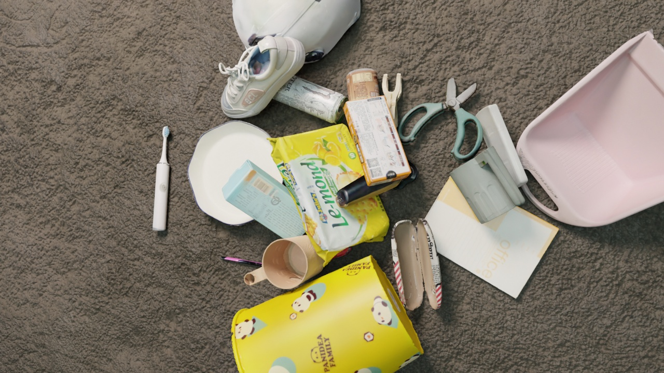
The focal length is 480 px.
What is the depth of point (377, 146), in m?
0.81
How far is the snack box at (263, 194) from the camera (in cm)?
87.8
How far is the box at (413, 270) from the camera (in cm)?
83.8
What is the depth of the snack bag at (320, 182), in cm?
86.0
